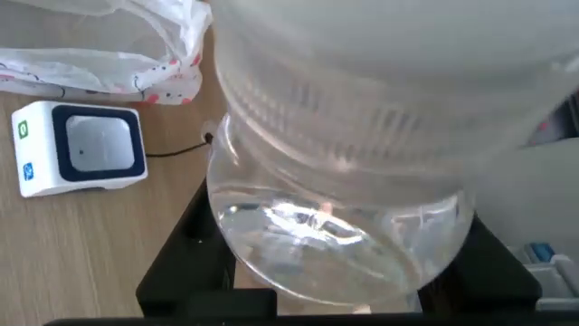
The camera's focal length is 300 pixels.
How far from the spot at pixel (13, 233) is the spot at pixel (96, 50)?
(a) 0.113 metres
(b) 0.228 metres
b
How far from the spot at pixel (33, 144) is the spot at pixel (49, 229)?
(a) 0.051 metres
(b) 0.098 metres
(c) 0.027 metres
(d) 0.186 metres
b
How far from the spot at pixel (177, 96) is the spot at pixel (199, 177)?
(a) 0.074 metres
(b) 0.145 metres
b
Which of these two is further from the camera: the spot at pixel (13, 233), the spot at pixel (199, 177)?
(a) the spot at pixel (13, 233)
(b) the spot at pixel (199, 177)
b
Compute the depth of the spot at pixel (49, 229) in camera coordinates.
(a) 0.328 metres
(b) 0.220 metres
a
Which is at a greater distance from the camera, the spot at pixel (96, 50) or the spot at pixel (177, 96)?
(a) the spot at pixel (177, 96)
(b) the spot at pixel (96, 50)
a
Next: the spot at pixel (33, 144) or the spot at pixel (118, 293), which is closer to the camera?
(a) the spot at pixel (33, 144)
(b) the spot at pixel (118, 293)
a
